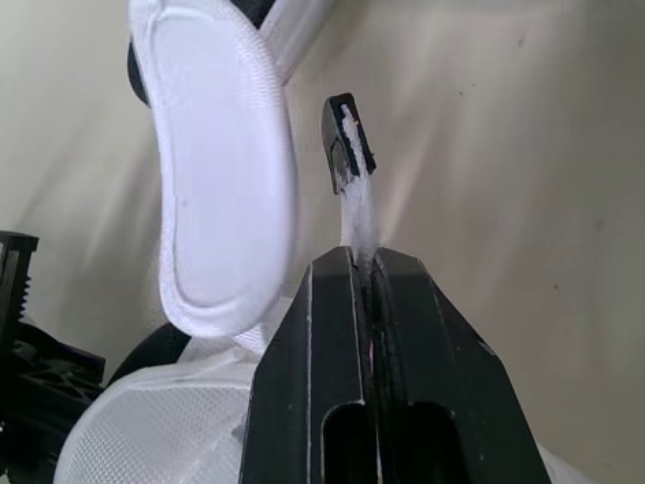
The 3D distance between the thin strap at pixel (351, 184) and the spot at pixel (147, 215) comes to 14.4 cm.
Out of the thin strap at pixel (351, 184) and the spot at pixel (423, 166), the one further from the camera is the spot at pixel (423, 166).
The distance between the lens and the spot at pixel (437, 87) is 15.3 cm.
The estimated distance from the spot at pixel (584, 111) to the spot at pixel (327, 373) is 10.0 cm.
With the spot at pixel (327, 373) set to zero depth, the spot at pixel (348, 202) sits at 3.9 cm.
